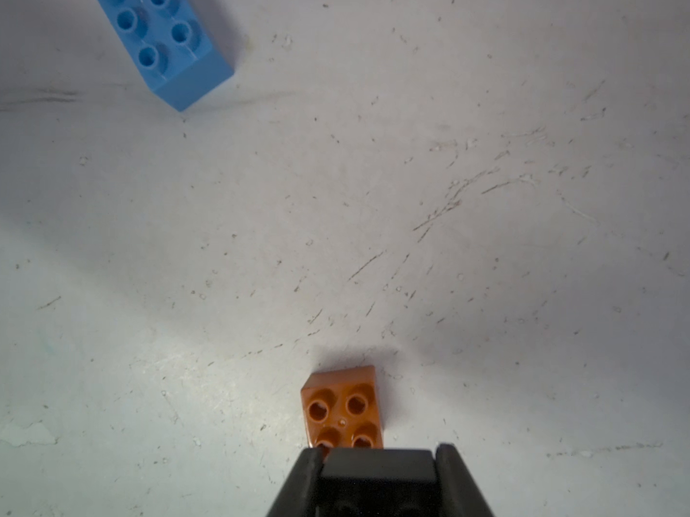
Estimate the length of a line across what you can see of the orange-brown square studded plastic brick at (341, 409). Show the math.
Real size: about 3.1 cm
Endpoints: (304, 414), (378, 406)
Apparent size = sqrt((378 - 304)^2 + (414 - 406)^2) = 74 px
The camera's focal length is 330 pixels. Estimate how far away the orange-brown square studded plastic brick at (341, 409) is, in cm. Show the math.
Distance from the camera = focal length * real size / apparent size = 330 * 3.1 / 74 = 13.8 cm
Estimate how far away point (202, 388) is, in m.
0.159
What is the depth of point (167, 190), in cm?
15.6
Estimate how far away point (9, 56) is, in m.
0.156
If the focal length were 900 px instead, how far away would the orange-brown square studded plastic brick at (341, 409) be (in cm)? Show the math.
Distance from the camera = focal length * real size / apparent size = 900 * 3.1 / 74 = 37.7 cm
